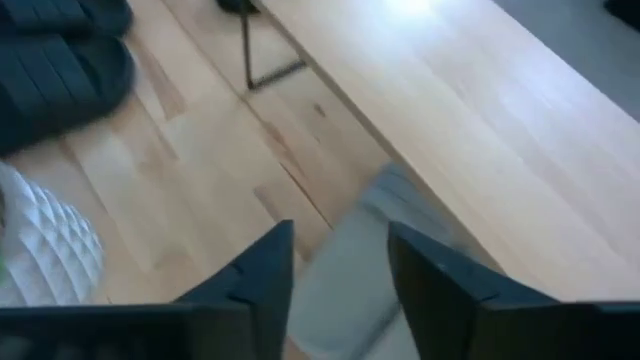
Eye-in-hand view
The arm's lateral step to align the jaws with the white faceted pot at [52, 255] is 8 inches to the left.
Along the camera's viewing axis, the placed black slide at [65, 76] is 13 inches out.
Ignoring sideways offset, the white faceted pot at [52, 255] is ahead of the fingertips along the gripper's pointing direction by 4 inches.
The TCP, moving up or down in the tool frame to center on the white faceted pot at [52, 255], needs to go 3 inches down.
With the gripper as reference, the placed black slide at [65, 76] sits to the left.
